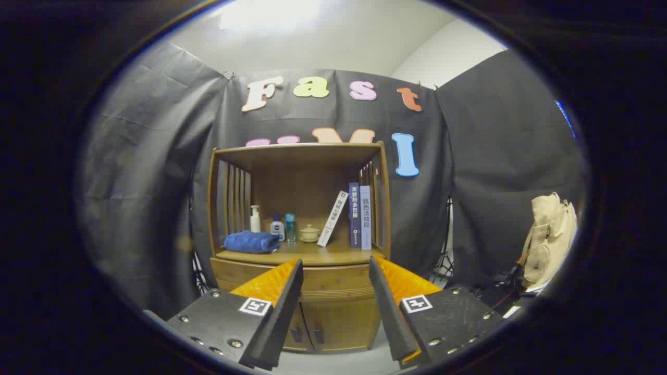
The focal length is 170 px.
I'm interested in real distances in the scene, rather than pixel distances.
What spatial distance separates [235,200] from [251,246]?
0.25 meters

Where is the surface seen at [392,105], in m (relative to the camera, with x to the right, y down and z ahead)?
(0.397, -0.736, 1.036)

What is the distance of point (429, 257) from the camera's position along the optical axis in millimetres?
991

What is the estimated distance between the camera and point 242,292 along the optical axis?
7.7 centimetres

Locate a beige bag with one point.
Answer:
(553, 237)

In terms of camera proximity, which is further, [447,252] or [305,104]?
[447,252]

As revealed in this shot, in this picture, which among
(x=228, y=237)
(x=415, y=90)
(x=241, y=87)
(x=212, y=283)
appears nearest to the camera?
(x=228, y=237)

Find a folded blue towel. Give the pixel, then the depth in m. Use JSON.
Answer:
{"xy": [251, 242], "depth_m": 0.482}

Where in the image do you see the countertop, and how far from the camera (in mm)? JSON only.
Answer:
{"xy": [312, 255], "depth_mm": 513}

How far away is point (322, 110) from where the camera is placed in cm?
94.3

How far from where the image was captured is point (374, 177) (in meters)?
0.58

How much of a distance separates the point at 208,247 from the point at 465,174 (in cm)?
167.3

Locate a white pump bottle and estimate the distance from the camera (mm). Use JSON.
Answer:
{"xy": [255, 219], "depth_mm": 682}

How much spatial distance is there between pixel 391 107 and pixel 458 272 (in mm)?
1495

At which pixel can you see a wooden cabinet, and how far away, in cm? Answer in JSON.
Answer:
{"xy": [299, 208], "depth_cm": 79.4}

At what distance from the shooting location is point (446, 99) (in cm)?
102.4

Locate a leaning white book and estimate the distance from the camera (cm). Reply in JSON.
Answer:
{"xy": [333, 219], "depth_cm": 63.3}

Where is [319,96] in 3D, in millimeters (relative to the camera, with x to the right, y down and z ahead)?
(-122, -751, 961)

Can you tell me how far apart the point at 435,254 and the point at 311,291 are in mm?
1011

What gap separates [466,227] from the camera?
0.91m

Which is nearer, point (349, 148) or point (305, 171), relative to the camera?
point (349, 148)

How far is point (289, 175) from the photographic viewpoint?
2.629ft

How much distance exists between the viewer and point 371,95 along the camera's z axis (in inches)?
40.55
